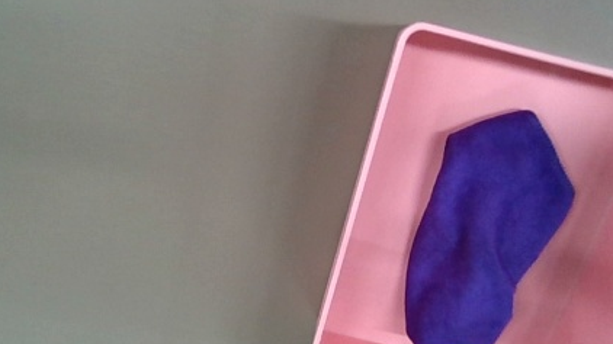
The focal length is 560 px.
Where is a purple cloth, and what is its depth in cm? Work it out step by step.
Location: (501, 198)
Opposite edges: (422, 214), (540, 252)
Apparent size = sqrt((540 - 422)**2 + (252 - 214)**2) = 124 px
Physical size ~ 10.9 cm
Depth = focal length * physical size / apparent size = 560 * 10.9 / 124 = 49.2 cm
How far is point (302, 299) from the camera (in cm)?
54.8
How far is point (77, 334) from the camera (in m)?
0.58
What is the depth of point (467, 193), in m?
0.47
